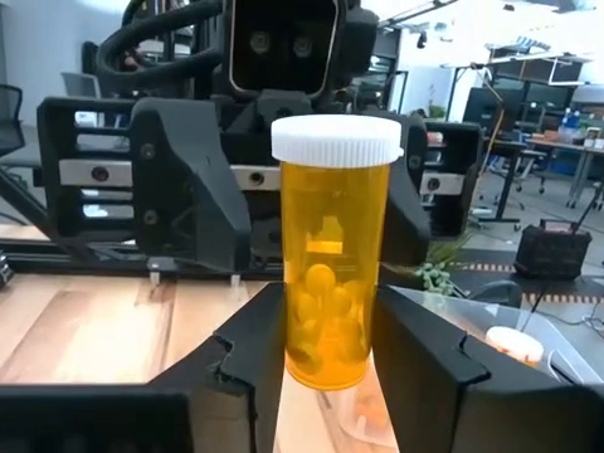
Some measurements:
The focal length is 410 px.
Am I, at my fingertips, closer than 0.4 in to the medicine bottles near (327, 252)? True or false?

false

